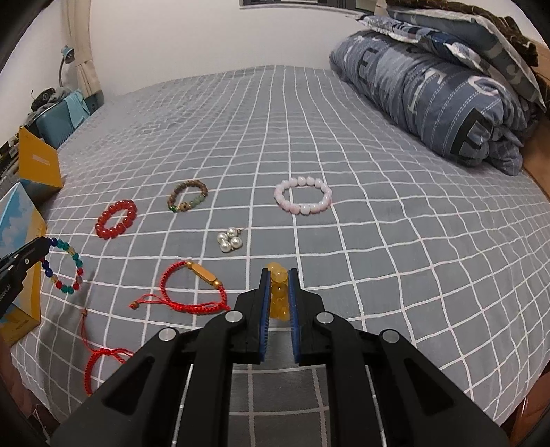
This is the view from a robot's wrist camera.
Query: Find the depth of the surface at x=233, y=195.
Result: Approximately 27.4 cm
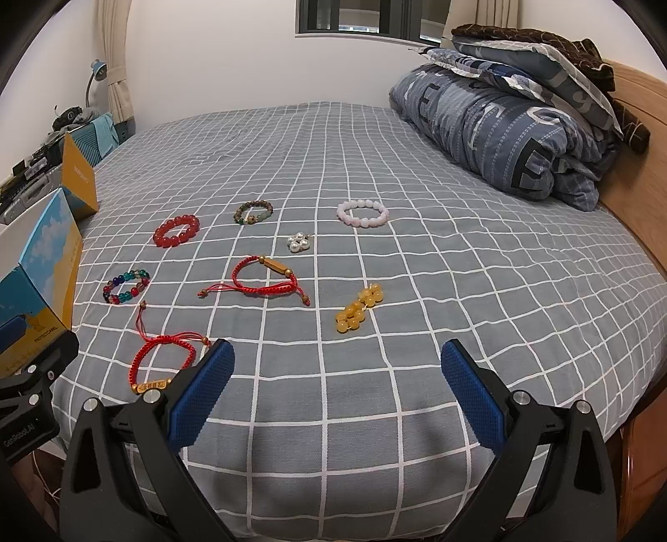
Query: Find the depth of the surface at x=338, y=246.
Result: Approximately 29.6 cm
